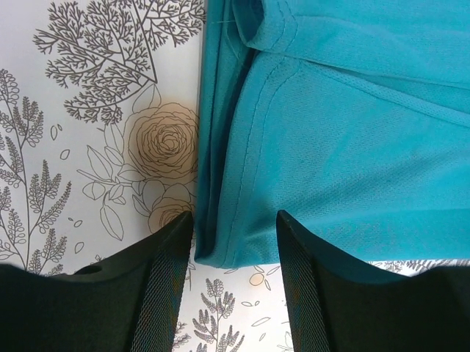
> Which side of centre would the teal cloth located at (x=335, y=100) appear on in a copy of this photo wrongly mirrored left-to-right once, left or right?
Left
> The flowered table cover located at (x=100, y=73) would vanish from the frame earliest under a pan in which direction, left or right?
Right
